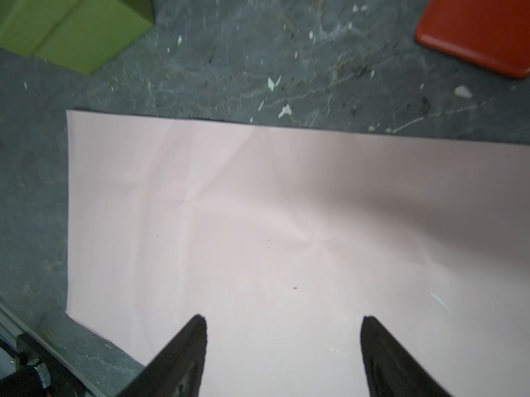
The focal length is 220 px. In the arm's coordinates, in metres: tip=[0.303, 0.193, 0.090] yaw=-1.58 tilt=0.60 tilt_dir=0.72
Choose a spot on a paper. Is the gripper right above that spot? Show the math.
Paper: at (286, 232)
Where the gripper would land: (326, 267)
Gap right in the image ≈ -0.032 m
Gap up in the image ≈ 0.023 m
Image right, in the arm's axes = (cos(yaw), sin(yaw)) = (cos(-1.58), sin(-1.58)) = (-0.009, -1.000)
Image up, in the arm's axes = (-sin(yaw), cos(yaw)) = (1.000, -0.009)
Move = gap right × image right + gap up × image up = -0.032 × (-0.009, -1.000) + 0.023 × (1.000, -0.009) = (0.023, 0.032) m
New position = tip + move = (0.303, 0.193) + (0.023, 0.032) = (0.326, 0.225) m
Length of the move = √(0.023² + 0.032²) = 0.039 m
Lined up (within 0.02 m)? 0.039 ≥ 0.02, so no
